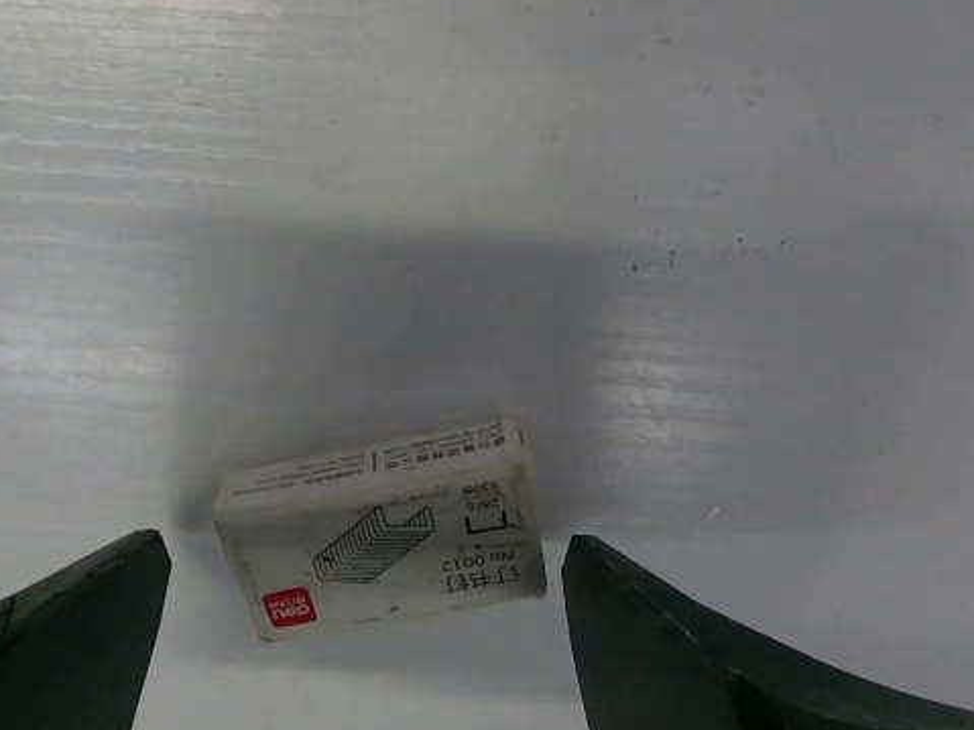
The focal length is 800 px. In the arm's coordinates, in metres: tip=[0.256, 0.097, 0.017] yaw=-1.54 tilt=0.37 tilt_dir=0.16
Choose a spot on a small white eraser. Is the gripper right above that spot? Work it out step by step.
Small white eraser: pixel (411, 527)
Spot straight below the gripper: (360, 552)
Gap right in the picture ≈ 0.009 m
Gap up in the picture ≈ 0.012 m
Picture right, in the arm's axes = (cos(yaw), sin(yaw)) = (cos(-1.54), sin(-1.54)) = (0.031, -1.000)
Picture up, in the arm's axes = (-sin(yaw), cos(yaw)) = (1.000, 0.031)
Move = gap right × picture right + gap up × picture up = 0.009 × (0.031, -1.000) + 0.012 × (1.000, 0.031) = (0.012, -0.009) m
New position = tip + move = (0.256, 0.097) + (0.012, -0.009) = (0.268, 0.088) m
Length of the move = √(0.012² + (-0.009)²) = 0.015 m
Lined up (within 0.02 m)? 0.015 < 0.02, so yes
